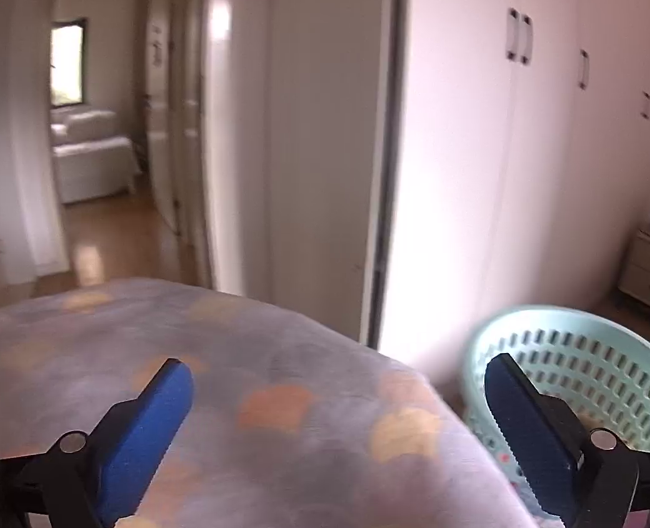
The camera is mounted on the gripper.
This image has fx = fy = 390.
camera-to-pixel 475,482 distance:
0.20 m.
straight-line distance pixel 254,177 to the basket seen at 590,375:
1.02 m.
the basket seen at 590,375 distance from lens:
0.39 m.
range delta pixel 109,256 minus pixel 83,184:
-0.90 m.
